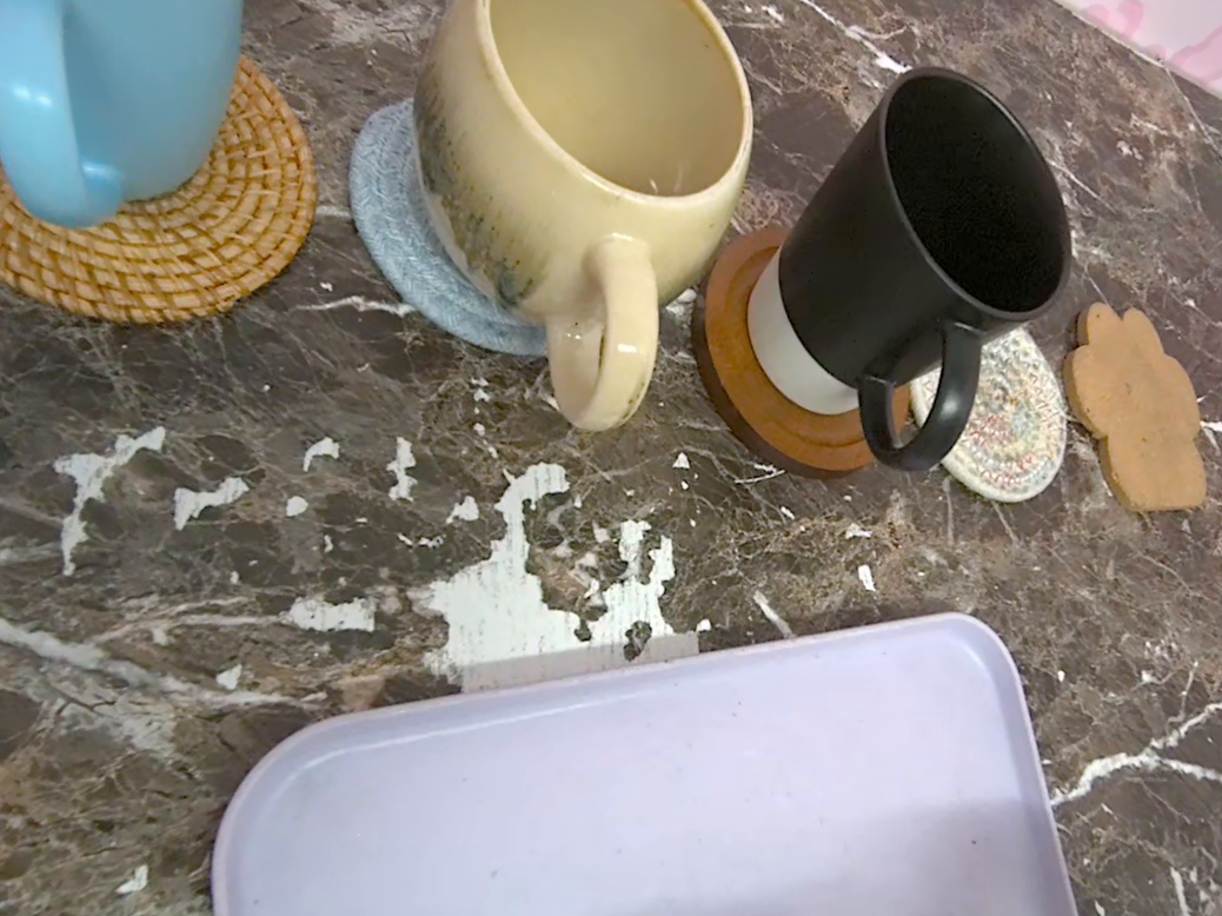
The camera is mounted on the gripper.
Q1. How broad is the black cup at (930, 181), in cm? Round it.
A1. My estimate is 8 cm.

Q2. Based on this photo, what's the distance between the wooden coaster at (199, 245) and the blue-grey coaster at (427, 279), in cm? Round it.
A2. They're about 7 cm apart.

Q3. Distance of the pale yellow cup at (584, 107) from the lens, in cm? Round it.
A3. I'd say 28 cm.

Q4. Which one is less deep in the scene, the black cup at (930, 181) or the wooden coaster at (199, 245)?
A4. the wooden coaster

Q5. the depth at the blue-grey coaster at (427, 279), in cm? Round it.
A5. The camera is 28 cm from the blue-grey coaster at (427, 279).

